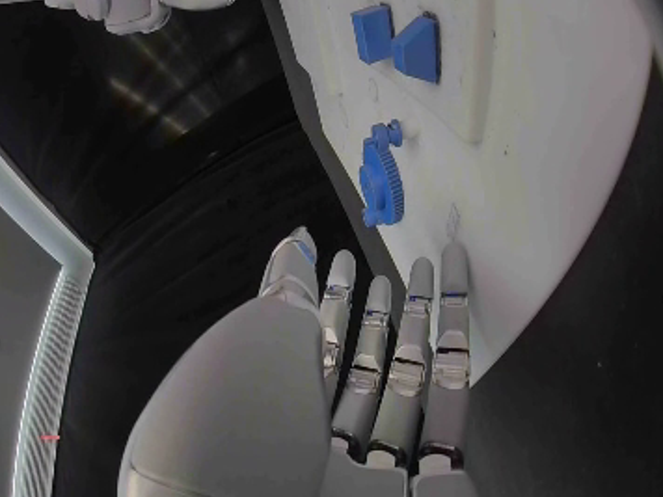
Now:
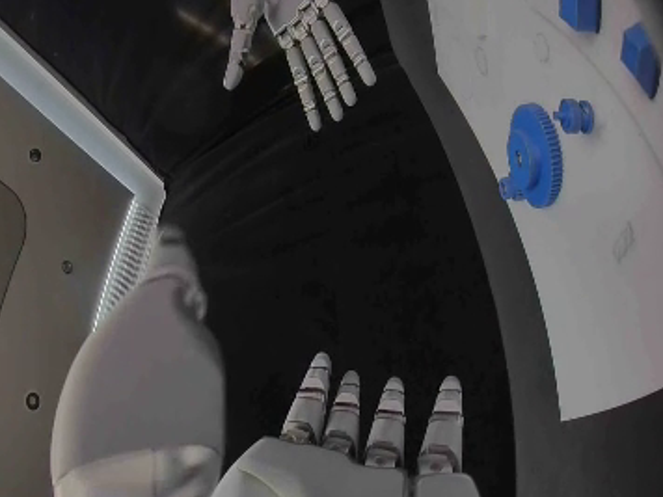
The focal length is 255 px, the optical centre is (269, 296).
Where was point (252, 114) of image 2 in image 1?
[174, 183]
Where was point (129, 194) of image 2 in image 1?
[57, 265]
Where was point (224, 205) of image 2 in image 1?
[149, 274]
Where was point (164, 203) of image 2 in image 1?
[93, 274]
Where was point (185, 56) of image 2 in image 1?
[112, 128]
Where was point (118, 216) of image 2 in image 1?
[45, 289]
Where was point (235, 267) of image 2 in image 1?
[161, 333]
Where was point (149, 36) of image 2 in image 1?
[79, 106]
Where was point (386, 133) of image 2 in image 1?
[296, 191]
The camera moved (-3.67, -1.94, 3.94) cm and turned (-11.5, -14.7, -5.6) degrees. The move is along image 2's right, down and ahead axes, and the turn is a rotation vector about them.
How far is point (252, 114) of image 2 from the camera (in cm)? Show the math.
Match in image 1: (174, 183)
Lens distortion: too large to triangulate
Depth ≈ 113.9 cm
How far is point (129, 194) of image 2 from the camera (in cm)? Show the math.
Match in image 1: (57, 265)
Lens distortion: too large to triangulate
Depth ≈ 128.7 cm
